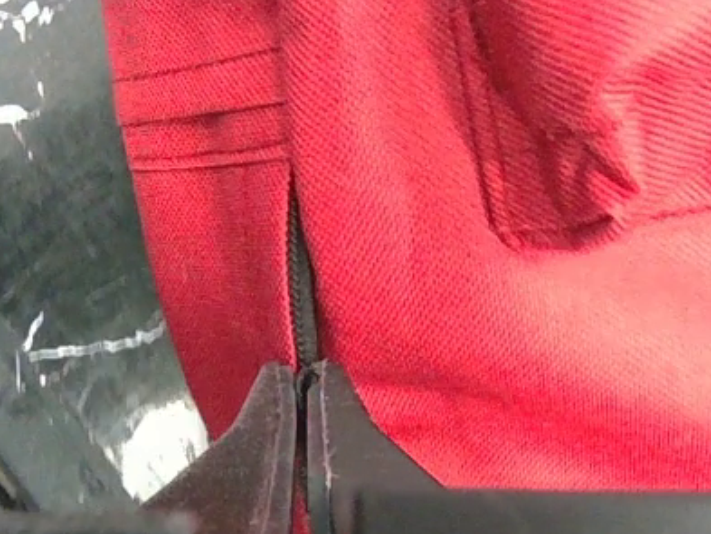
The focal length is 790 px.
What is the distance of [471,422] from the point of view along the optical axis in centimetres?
14.6

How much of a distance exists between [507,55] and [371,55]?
2.4 centimetres

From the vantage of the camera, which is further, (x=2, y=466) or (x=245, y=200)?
(x=2, y=466)

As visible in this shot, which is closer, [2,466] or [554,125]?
[554,125]

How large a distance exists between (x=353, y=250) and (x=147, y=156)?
0.172 ft

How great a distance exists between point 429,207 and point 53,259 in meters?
0.120

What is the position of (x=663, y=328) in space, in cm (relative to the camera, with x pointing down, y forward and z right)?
(1.1, 13.7, 5.3)

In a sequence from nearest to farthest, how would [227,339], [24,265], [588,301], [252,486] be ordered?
[252,486]
[588,301]
[227,339]
[24,265]

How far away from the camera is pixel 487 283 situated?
0.134 m

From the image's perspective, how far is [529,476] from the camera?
0.481 feet

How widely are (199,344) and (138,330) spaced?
0.054 metres

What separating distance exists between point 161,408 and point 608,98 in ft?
0.482

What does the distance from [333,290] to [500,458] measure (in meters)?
0.045

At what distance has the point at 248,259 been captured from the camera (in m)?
0.149

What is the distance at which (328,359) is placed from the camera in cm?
14.5

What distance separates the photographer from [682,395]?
137 millimetres

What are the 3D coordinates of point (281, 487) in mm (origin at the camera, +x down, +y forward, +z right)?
(25, 86, -8)

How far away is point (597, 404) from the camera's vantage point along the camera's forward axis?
13.7 cm

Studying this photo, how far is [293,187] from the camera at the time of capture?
0.463 ft

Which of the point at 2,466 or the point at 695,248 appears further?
the point at 2,466

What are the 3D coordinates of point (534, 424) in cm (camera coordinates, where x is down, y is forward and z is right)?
(2.9, 14.4, 3.2)

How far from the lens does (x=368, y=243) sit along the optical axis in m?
0.135

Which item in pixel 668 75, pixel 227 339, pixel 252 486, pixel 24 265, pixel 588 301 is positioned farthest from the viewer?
pixel 24 265
